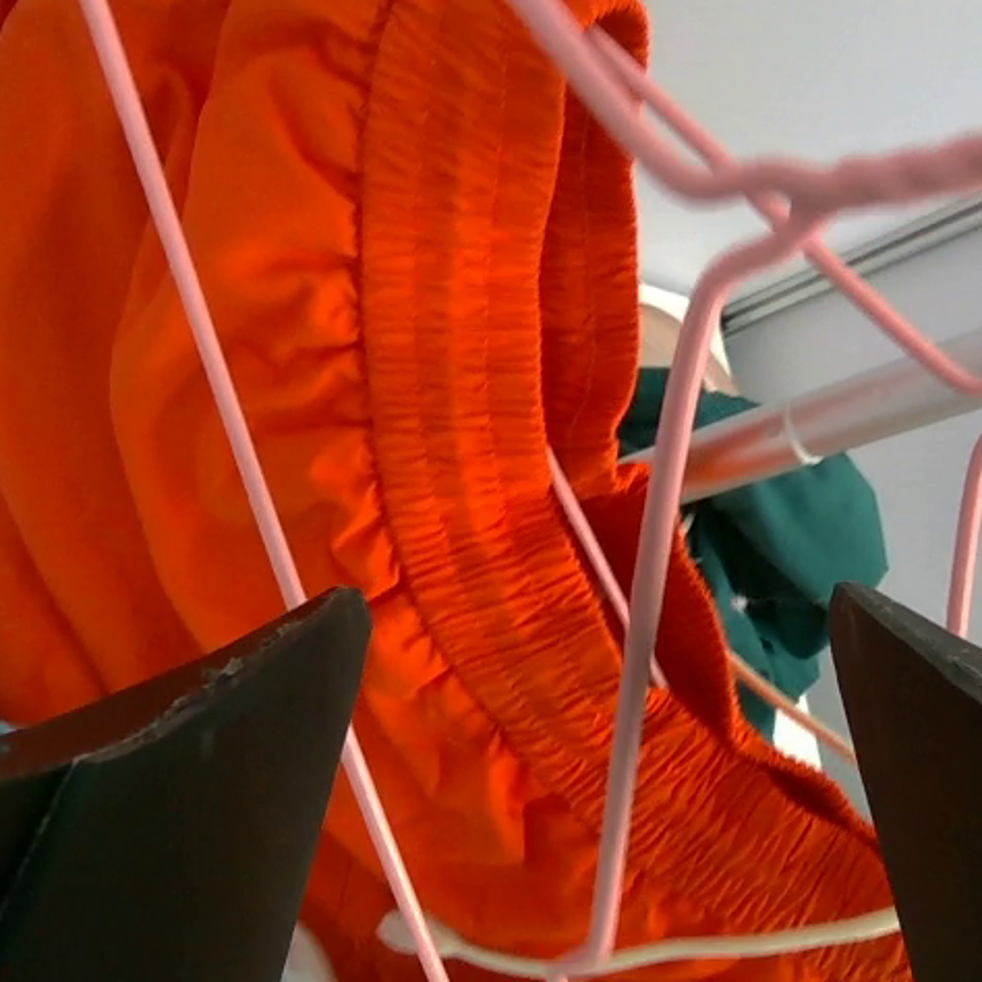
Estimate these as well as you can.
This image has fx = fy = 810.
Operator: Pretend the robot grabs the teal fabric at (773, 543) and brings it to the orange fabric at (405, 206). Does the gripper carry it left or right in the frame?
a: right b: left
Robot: b
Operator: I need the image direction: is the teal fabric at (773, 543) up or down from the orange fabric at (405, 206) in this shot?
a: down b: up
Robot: a
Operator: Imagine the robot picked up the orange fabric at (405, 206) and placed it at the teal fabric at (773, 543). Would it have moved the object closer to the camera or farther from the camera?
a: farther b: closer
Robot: a
